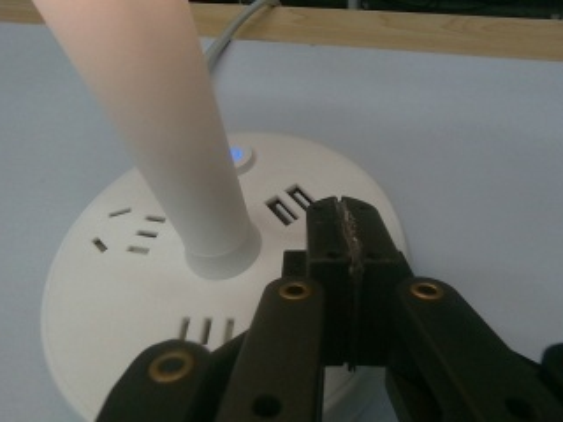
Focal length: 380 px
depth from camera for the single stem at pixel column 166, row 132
0.075 meters.
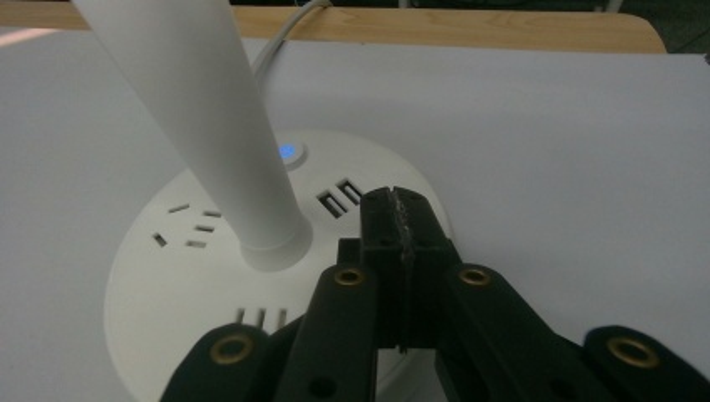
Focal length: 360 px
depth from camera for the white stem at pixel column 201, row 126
0.071 meters.
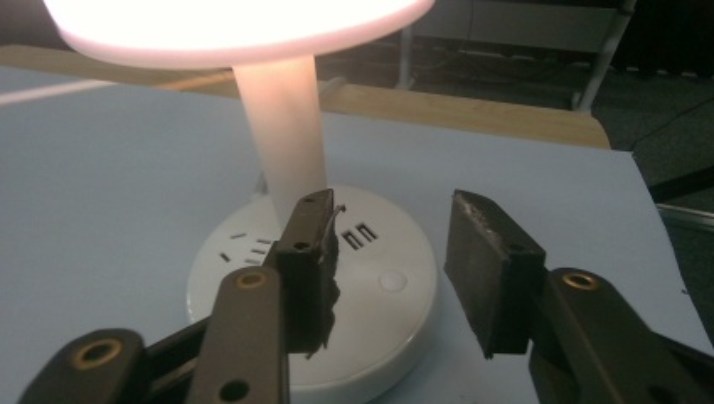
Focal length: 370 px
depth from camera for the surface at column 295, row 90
0.103 meters.
